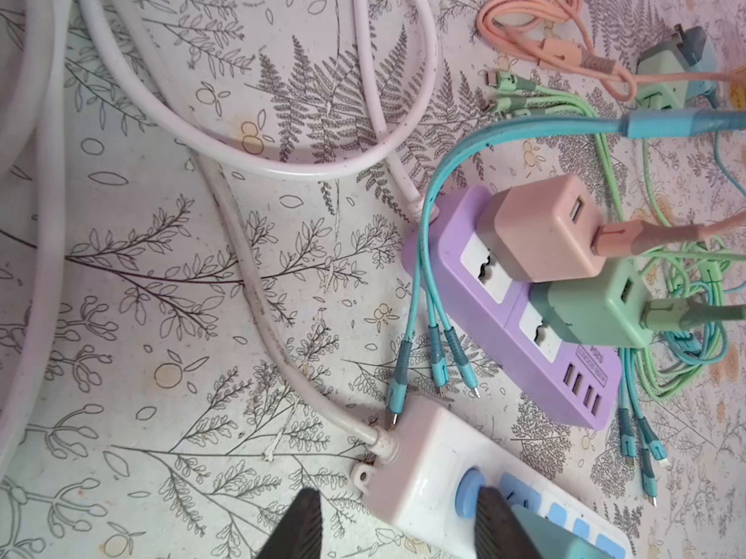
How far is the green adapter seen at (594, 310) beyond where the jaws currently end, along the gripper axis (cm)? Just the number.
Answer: 10.3
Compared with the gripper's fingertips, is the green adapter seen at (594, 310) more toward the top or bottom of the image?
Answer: top
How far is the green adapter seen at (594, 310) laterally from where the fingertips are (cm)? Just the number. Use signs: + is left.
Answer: -9.4
